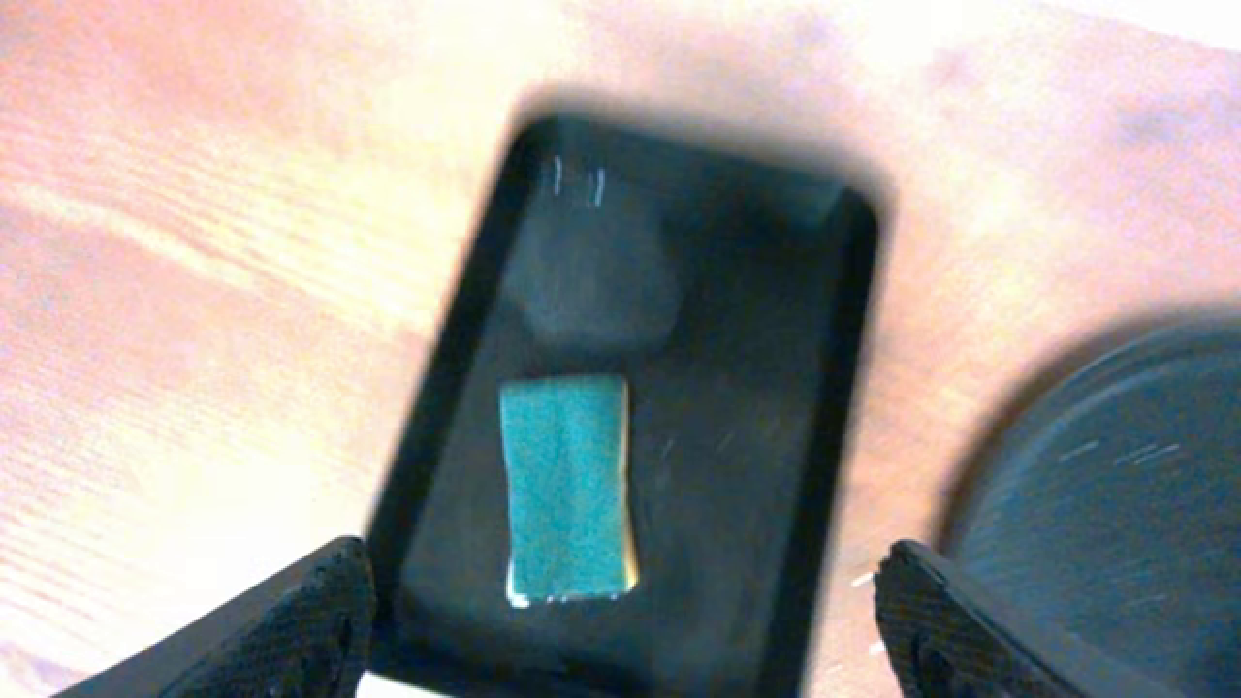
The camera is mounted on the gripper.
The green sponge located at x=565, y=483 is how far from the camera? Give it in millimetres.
280 millimetres
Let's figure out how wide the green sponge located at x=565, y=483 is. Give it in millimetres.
54 millimetres
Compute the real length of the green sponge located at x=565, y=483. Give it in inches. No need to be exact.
4 inches
